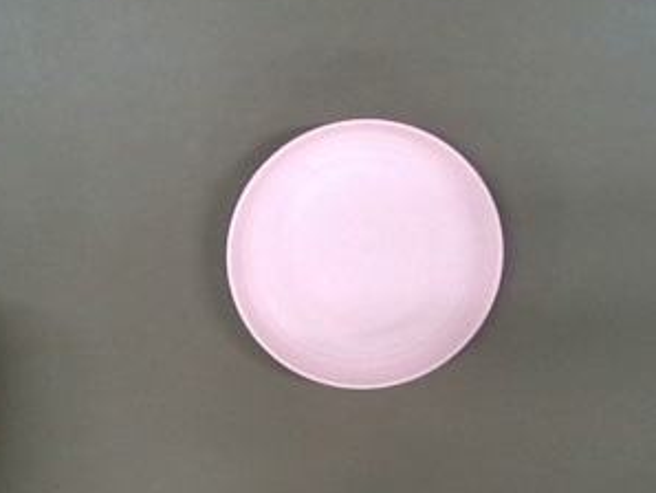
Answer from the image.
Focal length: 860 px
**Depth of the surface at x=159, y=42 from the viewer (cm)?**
60.4cm.

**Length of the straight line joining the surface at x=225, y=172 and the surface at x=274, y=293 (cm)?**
9.6cm.

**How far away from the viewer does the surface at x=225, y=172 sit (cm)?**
62.4cm.

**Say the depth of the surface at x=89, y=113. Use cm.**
61.0cm.

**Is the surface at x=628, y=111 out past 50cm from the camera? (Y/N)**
Y.

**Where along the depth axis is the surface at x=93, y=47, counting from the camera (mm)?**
602mm.

